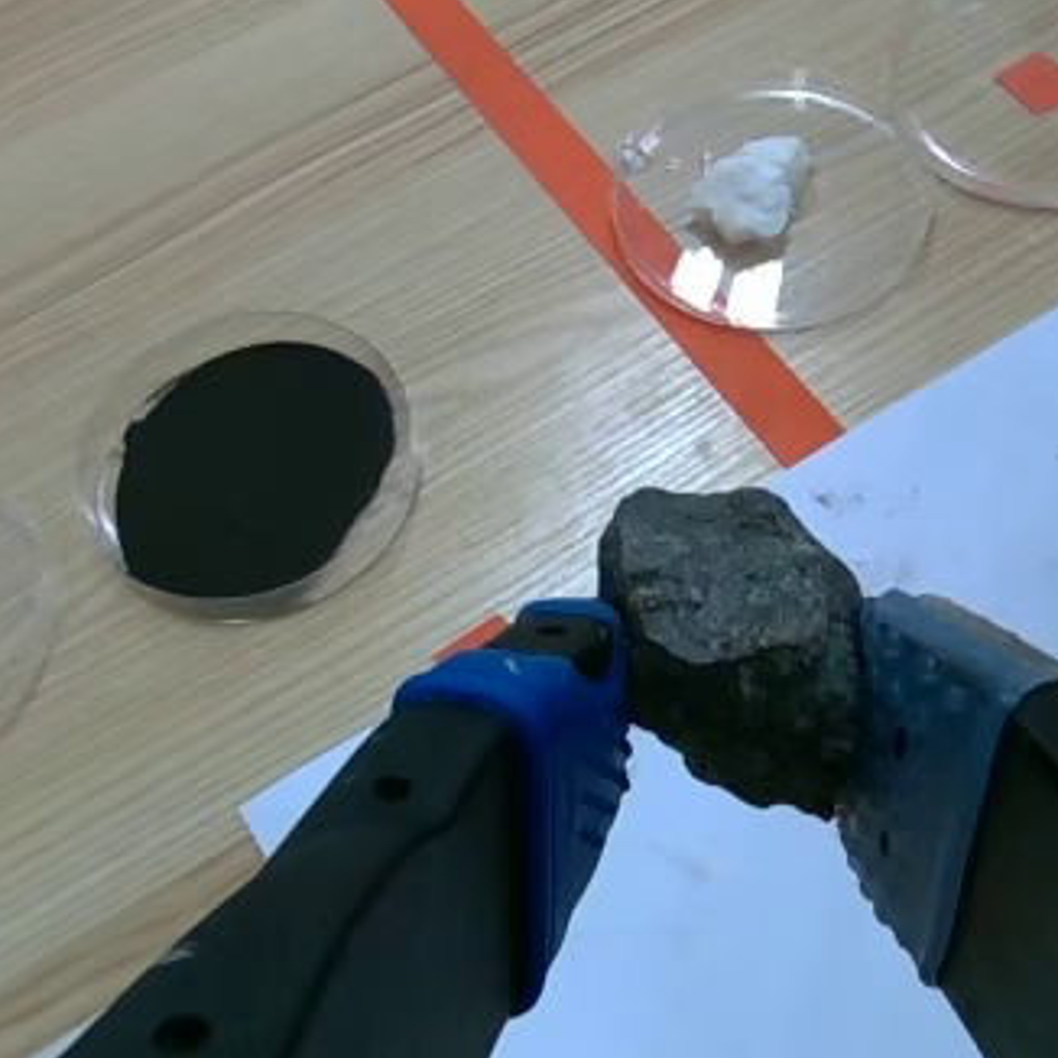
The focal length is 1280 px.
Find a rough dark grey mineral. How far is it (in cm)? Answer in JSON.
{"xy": [738, 615], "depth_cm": 14.2}
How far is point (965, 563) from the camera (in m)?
0.32
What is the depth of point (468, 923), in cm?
11.0
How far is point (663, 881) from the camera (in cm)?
29.2
